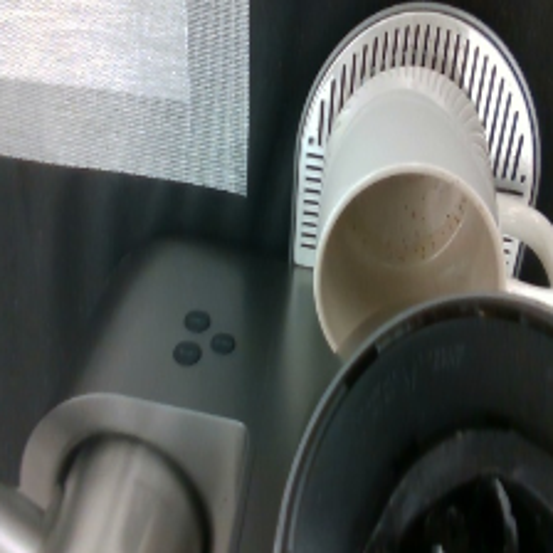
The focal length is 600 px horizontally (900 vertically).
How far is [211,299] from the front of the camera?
1.285 feet

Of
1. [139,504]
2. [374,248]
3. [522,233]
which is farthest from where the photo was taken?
[374,248]

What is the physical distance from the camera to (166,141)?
42.7cm

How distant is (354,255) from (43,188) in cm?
23.7

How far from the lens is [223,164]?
0.424 meters

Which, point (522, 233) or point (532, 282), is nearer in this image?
point (522, 233)

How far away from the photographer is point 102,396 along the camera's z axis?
33.4 cm

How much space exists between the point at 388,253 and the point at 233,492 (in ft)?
0.467

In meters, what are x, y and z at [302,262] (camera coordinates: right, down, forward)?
(0.012, -0.007, 0.420)

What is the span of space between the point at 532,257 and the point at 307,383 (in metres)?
0.164

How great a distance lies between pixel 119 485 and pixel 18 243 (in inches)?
8.22

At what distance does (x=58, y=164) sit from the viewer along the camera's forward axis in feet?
1.464

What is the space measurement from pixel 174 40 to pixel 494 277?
0.743 feet

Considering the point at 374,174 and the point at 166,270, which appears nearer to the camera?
the point at 374,174

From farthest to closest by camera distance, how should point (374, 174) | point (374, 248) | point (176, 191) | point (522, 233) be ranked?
1. point (176, 191)
2. point (374, 248)
3. point (522, 233)
4. point (374, 174)

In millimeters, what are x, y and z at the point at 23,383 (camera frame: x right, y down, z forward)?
(-225, 61, 526)

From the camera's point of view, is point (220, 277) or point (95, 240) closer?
point (220, 277)

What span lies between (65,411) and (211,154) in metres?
0.153

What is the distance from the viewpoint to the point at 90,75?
0.418 m

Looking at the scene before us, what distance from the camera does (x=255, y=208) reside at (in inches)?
17.01

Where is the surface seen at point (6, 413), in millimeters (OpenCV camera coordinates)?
(-246, 80, 541)

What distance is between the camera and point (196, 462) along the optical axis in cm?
34.1

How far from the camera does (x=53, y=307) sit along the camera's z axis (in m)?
0.492
